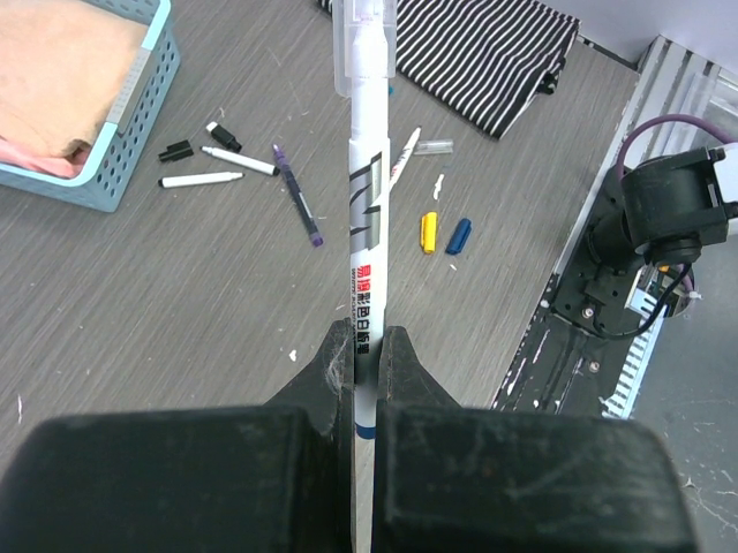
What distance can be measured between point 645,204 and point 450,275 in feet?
0.602

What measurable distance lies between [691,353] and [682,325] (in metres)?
0.030

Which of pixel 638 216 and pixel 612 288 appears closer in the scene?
pixel 638 216

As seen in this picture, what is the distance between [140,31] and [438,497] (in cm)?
52.5

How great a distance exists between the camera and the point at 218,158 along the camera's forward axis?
0.468 m

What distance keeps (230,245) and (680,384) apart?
0.484 m

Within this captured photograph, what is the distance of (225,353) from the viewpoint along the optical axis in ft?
1.384

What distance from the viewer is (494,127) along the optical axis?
0.500 meters

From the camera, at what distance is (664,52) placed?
1.878 feet

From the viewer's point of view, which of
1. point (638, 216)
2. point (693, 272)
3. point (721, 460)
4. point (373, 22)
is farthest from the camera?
point (693, 272)

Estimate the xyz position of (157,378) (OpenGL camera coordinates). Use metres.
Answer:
(-0.193, -0.091, -0.410)

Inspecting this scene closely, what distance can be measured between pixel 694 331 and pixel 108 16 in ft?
2.224

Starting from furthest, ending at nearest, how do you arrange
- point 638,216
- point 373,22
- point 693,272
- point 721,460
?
point 693,272
point 721,460
point 638,216
point 373,22

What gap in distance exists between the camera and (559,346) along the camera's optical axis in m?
0.459

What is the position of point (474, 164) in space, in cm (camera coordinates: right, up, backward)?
(11.7, 12.7, -50.2)

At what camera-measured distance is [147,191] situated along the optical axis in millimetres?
453

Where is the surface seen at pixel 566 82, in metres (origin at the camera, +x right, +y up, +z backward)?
(0.241, 0.239, -0.546)

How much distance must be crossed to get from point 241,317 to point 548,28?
0.506 metres

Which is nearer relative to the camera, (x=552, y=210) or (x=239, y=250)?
(x=239, y=250)

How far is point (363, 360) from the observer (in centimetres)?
13.2

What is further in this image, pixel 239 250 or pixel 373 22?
pixel 239 250

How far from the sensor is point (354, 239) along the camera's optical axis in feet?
0.380

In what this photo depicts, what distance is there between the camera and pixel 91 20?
0.421m
